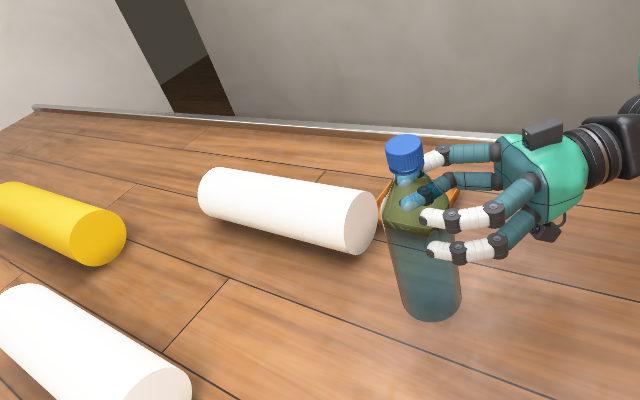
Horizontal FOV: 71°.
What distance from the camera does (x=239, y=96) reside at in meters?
3.018

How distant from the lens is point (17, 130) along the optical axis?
1.633 m

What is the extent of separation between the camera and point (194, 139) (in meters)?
1.118

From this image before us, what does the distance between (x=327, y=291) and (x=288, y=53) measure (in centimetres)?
216.2

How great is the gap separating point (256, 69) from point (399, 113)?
96.8cm

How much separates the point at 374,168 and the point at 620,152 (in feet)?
1.413

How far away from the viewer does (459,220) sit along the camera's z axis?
0.377 meters

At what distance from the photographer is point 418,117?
91.30 inches

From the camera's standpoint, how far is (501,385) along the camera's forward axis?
1.441 ft

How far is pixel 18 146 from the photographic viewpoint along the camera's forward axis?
1480 mm

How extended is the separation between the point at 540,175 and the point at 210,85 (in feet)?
12.522

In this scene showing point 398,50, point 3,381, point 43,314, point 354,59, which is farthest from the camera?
point 354,59

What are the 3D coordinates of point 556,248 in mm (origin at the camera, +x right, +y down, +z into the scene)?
(291, 60, 549)

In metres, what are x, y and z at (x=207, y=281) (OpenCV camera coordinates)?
(-0.173, 0.125, 0.684)

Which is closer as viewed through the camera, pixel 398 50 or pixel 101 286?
pixel 101 286

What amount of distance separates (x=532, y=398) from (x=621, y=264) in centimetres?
20.1

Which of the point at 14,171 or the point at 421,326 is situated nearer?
the point at 421,326

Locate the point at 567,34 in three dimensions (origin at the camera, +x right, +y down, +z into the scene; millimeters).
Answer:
(942, -630, 1695)

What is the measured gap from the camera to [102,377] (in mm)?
466

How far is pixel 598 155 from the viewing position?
1.313 feet

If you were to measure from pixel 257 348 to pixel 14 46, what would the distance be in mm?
2145

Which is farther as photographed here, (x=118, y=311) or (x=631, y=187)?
(x=118, y=311)

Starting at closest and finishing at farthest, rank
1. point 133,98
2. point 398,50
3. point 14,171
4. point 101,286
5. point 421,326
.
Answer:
point 421,326, point 101,286, point 14,171, point 398,50, point 133,98
